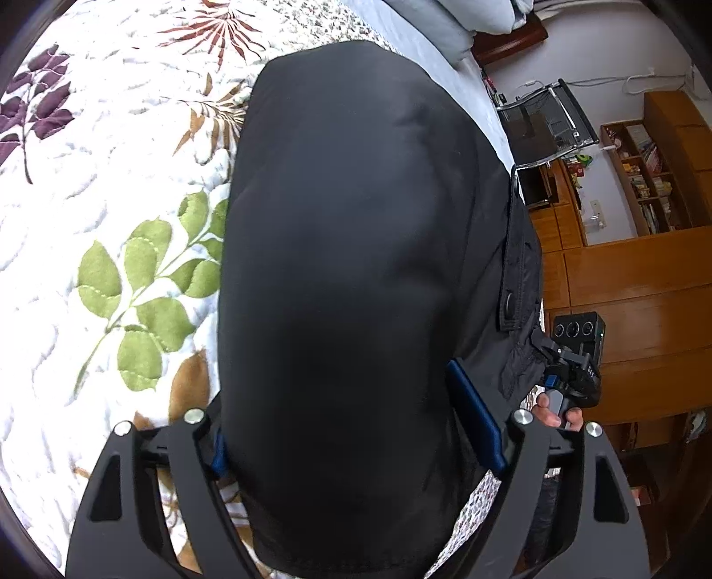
Operator: Work out how far the black pants located at (x=347, y=267) is from the camera's viewpoint. Write numbers in words.
Robot: eight centimetres
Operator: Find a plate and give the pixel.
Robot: plate not found
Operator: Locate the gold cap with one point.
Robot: not in the image
